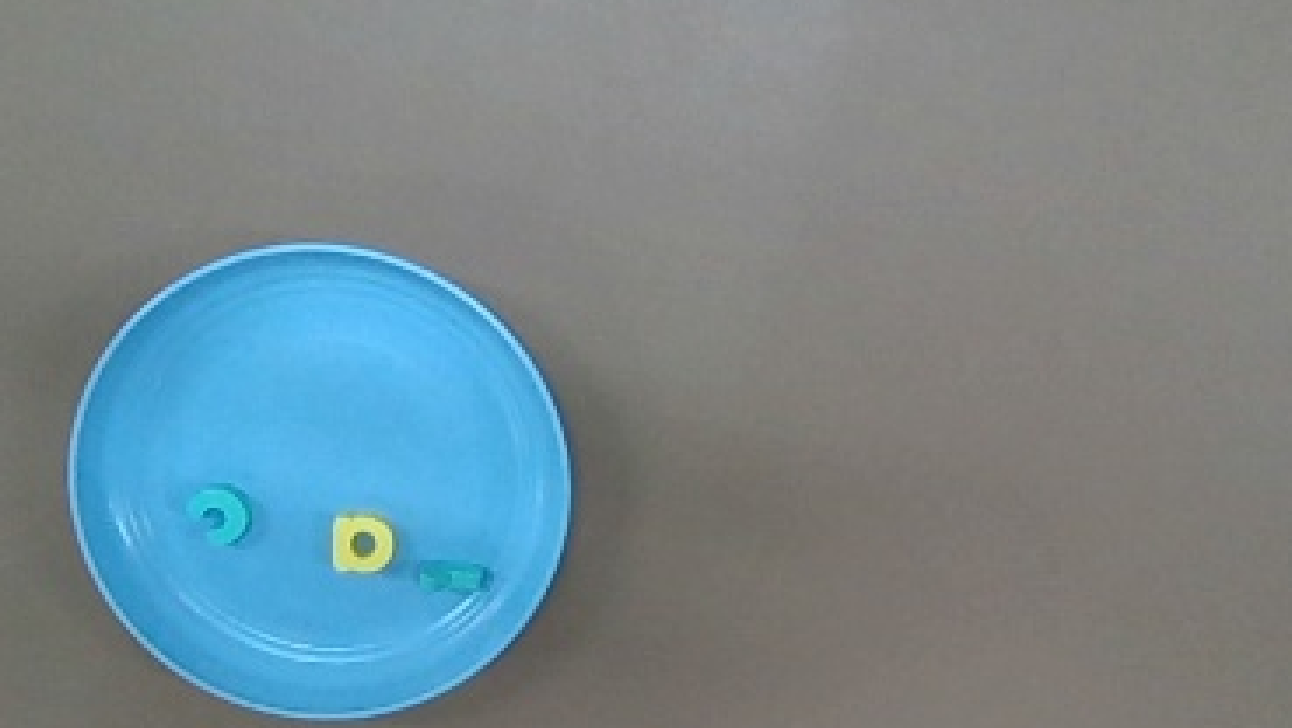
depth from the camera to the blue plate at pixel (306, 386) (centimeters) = 55
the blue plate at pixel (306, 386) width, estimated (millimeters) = 198
